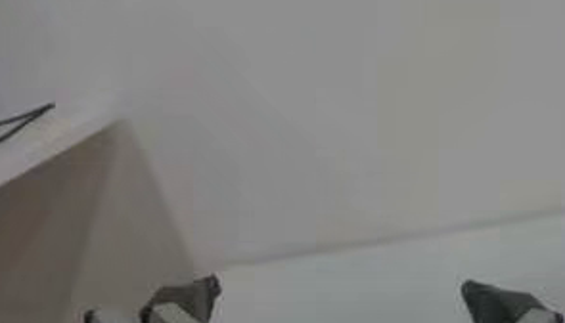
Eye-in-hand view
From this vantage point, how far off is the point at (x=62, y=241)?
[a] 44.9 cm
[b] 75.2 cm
[b]

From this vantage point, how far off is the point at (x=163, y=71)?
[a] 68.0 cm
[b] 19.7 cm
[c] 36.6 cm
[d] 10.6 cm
[a]

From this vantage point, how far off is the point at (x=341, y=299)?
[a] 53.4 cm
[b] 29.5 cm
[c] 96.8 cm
[a]

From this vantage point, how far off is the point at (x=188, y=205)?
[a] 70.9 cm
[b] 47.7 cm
[a]

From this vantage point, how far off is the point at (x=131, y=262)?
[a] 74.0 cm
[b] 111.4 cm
[a]

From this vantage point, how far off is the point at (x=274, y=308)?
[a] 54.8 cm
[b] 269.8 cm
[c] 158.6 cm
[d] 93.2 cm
[a]

